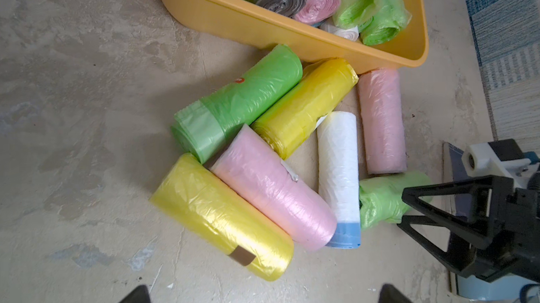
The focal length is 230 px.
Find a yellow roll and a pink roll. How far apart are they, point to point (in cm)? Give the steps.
Yellow roll: at (191, 196), depth ≈ 17.8 cm
Pink roll: at (250, 168), depth ≈ 19.9 cm
Gap across the image ≈ 4.7 cm
Depth gap = 19.9 − 17.8 = 2.1 cm
Total distance = √(gap across the image² + depth gap²) = √(4.7² + 2.1²) = 5.1 cm
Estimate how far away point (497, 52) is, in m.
0.576
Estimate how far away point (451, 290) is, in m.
0.385
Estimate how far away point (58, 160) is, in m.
0.175
